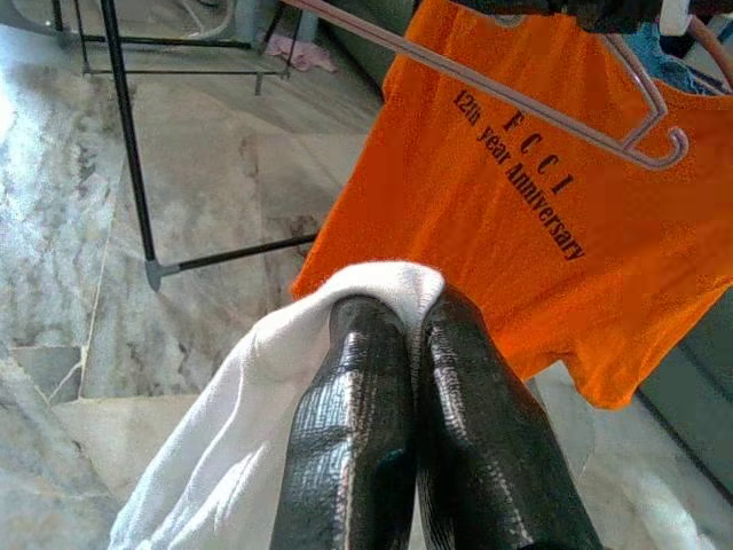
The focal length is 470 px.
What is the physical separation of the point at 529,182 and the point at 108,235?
80.7cm

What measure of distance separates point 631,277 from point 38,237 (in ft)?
3.20

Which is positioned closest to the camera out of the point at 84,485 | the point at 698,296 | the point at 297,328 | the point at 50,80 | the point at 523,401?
the point at 523,401

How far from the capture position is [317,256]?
0.82 m

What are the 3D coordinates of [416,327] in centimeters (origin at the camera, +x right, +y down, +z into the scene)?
(0.8, 0.8, 8.1)

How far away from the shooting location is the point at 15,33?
113.9cm

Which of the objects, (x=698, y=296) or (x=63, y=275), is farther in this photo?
(x=63, y=275)

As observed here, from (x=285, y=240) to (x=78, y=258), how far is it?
0.40 m

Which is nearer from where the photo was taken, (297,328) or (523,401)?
(523,401)

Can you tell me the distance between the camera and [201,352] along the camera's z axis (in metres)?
0.85

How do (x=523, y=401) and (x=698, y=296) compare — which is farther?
(x=698, y=296)

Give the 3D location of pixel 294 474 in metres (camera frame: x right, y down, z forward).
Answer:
(-0.010, 0.026, 0.062)

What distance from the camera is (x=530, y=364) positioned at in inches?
21.26

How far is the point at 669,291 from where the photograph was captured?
43.7cm

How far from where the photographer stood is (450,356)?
6.9 centimetres

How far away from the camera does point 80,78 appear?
113.3cm

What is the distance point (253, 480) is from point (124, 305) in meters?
0.85

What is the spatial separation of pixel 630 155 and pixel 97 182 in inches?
39.12

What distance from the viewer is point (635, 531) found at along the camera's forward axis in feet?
3.21

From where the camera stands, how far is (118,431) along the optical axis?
730mm

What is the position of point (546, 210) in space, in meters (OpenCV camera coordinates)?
(0.189, -0.073, 0.498)

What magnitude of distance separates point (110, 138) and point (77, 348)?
53.5cm

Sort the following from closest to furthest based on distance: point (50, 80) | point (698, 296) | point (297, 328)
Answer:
point (297, 328) < point (698, 296) < point (50, 80)
